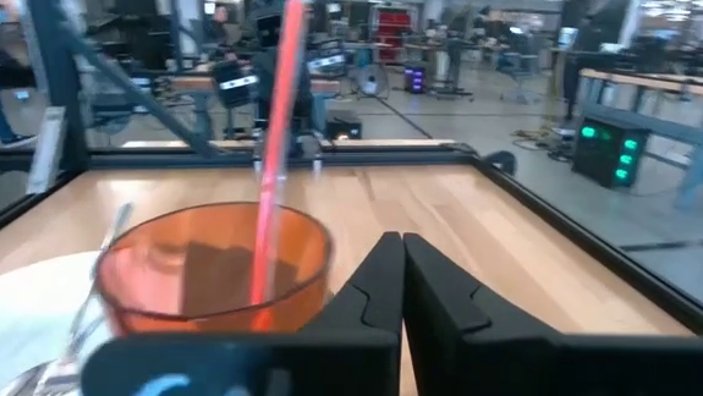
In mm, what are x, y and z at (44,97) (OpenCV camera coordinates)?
(-504, -166, 652)

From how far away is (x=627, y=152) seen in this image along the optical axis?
273.7 centimetres

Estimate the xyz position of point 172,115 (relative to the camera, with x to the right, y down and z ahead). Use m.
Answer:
(-0.319, -0.148, 0.710)

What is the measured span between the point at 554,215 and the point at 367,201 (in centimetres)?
26.7

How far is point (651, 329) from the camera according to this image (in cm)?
34.4

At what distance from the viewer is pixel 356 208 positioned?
0.578 meters

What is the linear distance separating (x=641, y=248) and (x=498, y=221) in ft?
6.886

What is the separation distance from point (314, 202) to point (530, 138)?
3769mm

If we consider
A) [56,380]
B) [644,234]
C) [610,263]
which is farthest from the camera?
[644,234]

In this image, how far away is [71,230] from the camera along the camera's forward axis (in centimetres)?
50.9

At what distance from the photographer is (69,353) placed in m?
0.299

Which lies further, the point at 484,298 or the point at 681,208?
the point at 681,208

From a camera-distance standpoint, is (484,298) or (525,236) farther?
(525,236)

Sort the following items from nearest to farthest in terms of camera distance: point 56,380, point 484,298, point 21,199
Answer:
point 484,298, point 56,380, point 21,199

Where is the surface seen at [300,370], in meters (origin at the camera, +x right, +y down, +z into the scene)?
(-0.004, 0.015, 0.034)

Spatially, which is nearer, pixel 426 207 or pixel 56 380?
pixel 56 380

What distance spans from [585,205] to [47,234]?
9.294 feet

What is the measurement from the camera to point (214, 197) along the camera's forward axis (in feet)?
1.986

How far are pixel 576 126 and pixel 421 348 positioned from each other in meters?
3.642

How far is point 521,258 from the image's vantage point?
451 millimetres

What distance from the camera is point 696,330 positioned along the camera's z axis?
1.139ft

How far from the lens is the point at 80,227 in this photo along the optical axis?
0.516 meters

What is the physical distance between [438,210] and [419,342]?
505 mm
